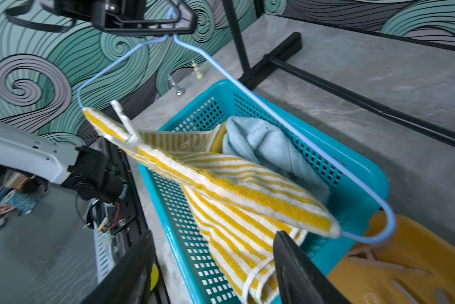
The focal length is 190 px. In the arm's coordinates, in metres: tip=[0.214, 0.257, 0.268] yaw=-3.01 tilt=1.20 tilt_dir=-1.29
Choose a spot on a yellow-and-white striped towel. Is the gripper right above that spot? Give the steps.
Yellow-and-white striped towel: pixel (245, 202)
Going straight down, the gripper lands at: (272, 287)
Error right in the image ≈ 0.008 m (measured in the arm's xy plane; from this camera angle, the point appears left of the landing spot)
Error up in the image ≈ 0.043 m
Image right, in the arm's axes = (cos(yaw), sin(yaw)) = (cos(-3.01), sin(-3.01)) = (-0.991, -0.131)
Image up, in the arm's axes = (-sin(yaw), cos(yaw)) = (0.131, -0.991)
Move = error right * image right + error up * image up = 0.008 * (-0.991, -0.131) + 0.043 * (0.131, -0.991) = (-0.002, -0.044) m
Target = tip + move = (0.214, 0.257) + (-0.002, -0.044) = (0.212, 0.213) m
Distance to move = sqrt((-0.002)^2 + (-0.044)^2) = 0.044 m
Lined up (within 0.02 m)? 0.044 >= 0.02, so no
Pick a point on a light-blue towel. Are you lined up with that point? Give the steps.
Light-blue towel: pixel (254, 141)
Going straight down, the gripper lands at: (272, 287)
Error right in the image ≈ 0.018 m (measured in the arm's xy plane; from this camera angle, the point appears left of the landing spot)
Error up in the image ≈ 0.176 m
Image right, in the arm's axes = (cos(yaw), sin(yaw)) = (cos(-3.01), sin(-3.01)) = (-0.991, -0.131)
Image up, in the arm's axes = (-sin(yaw), cos(yaw)) = (0.131, -0.991)
Move = error right * image right + error up * image up = 0.018 * (-0.991, -0.131) + 0.176 * (0.131, -0.991) = (0.005, -0.177) m
Target = tip + move = (0.214, 0.257) + (0.005, -0.177) = (0.219, 0.080) m
Distance to move = sqrt(0.005^2 + (-0.177)^2) = 0.177 m
Lined up (within 0.02 m)? 0.177 >= 0.02, so no
